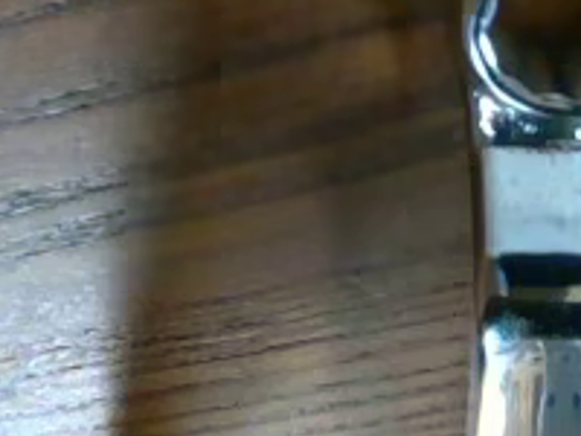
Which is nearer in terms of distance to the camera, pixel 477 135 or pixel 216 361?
pixel 477 135

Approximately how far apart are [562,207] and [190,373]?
0.040m

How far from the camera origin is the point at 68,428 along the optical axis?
96 mm

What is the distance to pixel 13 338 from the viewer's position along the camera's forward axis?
0.296 ft

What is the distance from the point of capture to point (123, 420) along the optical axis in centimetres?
9.5

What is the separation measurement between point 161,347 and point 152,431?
0.011 meters

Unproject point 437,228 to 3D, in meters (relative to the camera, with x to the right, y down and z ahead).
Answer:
(0.012, 0.001, 0.079)

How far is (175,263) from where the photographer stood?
8.4 cm

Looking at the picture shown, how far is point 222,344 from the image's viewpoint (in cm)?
8.8

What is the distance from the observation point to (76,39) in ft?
0.239

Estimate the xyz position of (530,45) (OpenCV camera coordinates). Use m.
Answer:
(0.017, -0.012, 0.065)

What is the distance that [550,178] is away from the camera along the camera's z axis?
0.217 feet

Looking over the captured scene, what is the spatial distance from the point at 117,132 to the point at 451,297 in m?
0.032

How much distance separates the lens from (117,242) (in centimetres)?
8.3

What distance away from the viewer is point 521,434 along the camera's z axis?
7.6 centimetres

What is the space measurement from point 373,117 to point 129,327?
0.102 feet

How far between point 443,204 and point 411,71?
12 millimetres

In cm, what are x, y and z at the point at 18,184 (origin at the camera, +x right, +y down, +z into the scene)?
(-2.2, -0.3, 8.1)

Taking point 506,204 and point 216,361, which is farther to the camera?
point 216,361
